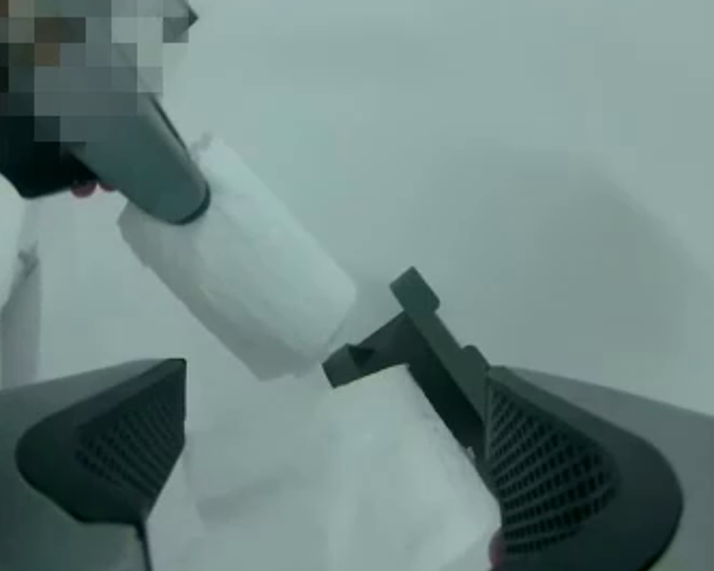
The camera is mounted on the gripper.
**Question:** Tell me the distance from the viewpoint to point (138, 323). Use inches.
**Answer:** Point (138, 323) sits 16.7 inches from the camera.

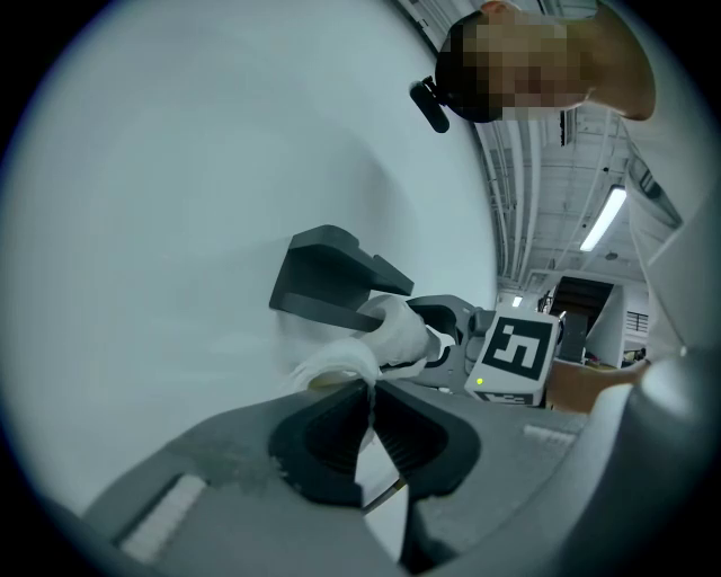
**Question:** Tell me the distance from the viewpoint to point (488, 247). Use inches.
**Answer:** Point (488, 247) sits 56.6 inches from the camera.

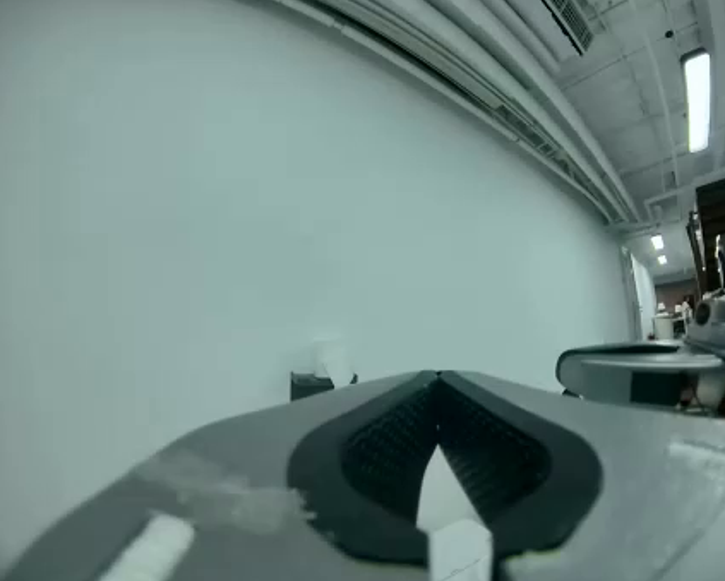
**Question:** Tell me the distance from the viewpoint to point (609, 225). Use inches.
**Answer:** Point (609, 225) sits 93.4 inches from the camera.

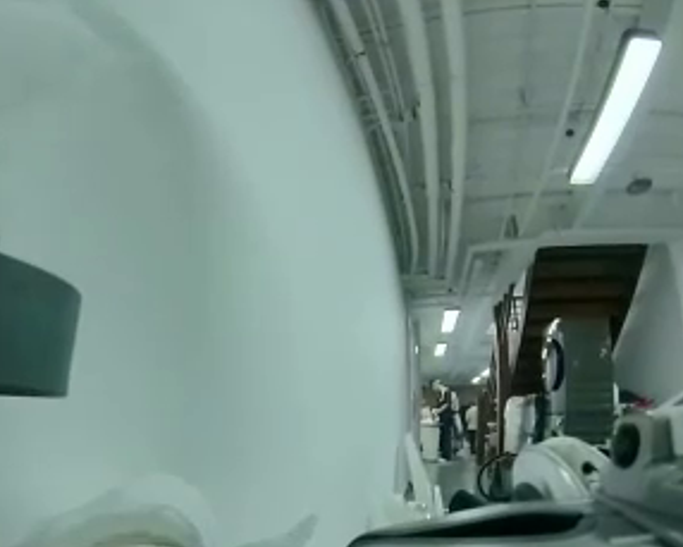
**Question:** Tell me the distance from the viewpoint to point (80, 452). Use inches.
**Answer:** Point (80, 452) sits 4.8 inches from the camera.

